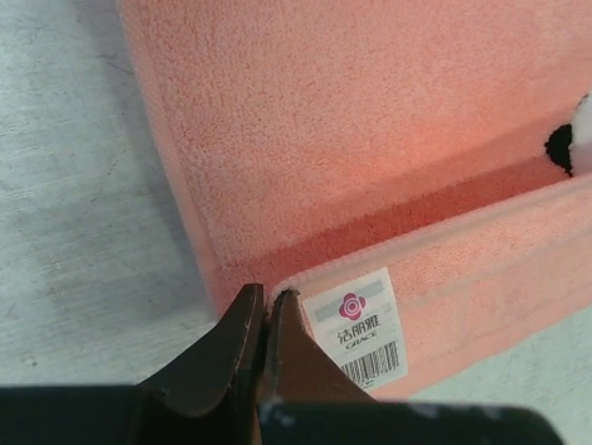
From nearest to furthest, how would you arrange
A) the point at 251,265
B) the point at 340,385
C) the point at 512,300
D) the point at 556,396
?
the point at 340,385 → the point at 251,265 → the point at 512,300 → the point at 556,396

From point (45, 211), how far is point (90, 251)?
0.057 feet

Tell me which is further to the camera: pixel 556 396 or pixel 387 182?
pixel 556 396

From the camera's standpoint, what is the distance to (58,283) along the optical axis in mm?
147

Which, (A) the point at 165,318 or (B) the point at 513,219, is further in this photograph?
(B) the point at 513,219

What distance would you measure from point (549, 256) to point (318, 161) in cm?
11.4

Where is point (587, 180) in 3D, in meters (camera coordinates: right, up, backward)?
(0.118, 0.017, -0.202)

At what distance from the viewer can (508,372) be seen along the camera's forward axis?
0.250 m

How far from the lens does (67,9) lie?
4.94 inches

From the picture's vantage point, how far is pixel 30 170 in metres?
0.134

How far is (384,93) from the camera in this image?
6.46 inches

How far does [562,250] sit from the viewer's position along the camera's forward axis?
210mm

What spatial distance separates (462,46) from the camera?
170 millimetres

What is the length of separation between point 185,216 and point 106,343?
51mm

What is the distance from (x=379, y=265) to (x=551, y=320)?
0.383 feet

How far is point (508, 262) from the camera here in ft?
0.646

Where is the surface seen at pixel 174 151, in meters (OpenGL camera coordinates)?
(-0.036, 0.021, -0.146)

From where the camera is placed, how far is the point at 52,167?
0.446 feet

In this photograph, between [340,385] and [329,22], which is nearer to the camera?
[340,385]

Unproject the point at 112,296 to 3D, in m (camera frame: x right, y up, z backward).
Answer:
(-0.058, -0.024, -0.155)

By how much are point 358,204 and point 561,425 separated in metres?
0.219

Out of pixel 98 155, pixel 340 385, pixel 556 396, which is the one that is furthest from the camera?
pixel 556 396

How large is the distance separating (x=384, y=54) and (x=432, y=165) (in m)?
0.043
